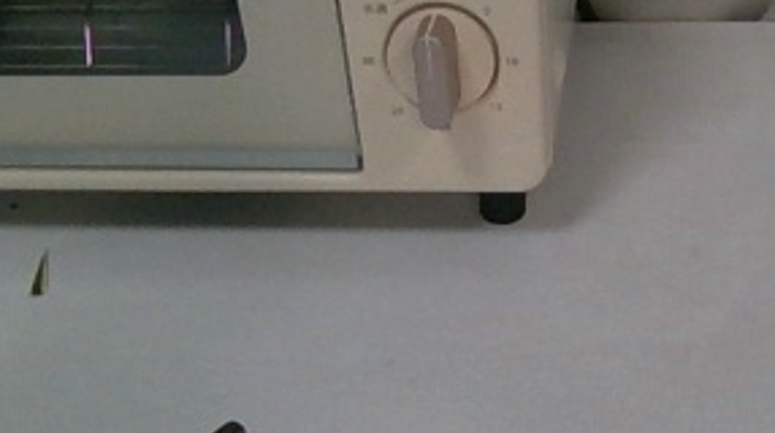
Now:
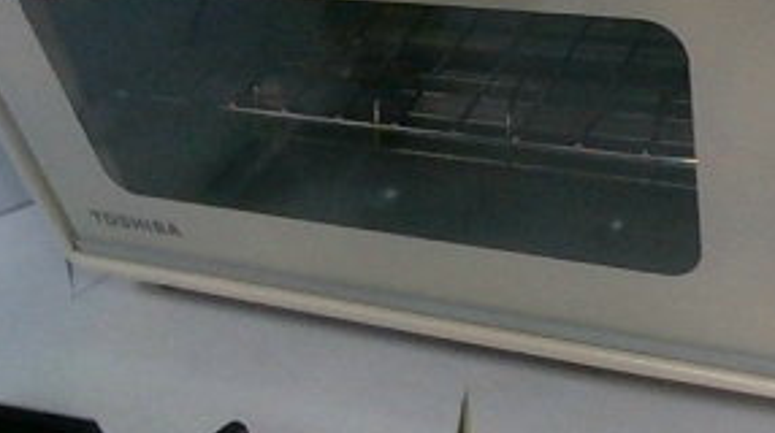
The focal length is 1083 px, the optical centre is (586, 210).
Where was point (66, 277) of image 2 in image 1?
out of view
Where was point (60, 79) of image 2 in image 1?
out of view
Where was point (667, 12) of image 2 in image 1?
out of view
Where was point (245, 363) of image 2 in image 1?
out of view
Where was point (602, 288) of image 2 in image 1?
[163, 100]
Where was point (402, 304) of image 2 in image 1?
out of view
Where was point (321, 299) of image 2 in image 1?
out of view
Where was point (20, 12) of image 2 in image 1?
out of view
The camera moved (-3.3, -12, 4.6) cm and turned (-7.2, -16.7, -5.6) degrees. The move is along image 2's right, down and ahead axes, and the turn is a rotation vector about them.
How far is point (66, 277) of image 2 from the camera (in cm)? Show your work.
In image 1: out of view, so can't triangulate
Estimated depth: about 48.1 cm
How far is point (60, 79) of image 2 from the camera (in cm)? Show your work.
In image 1: out of view, so can't triangulate
Estimated depth: about 37.9 cm
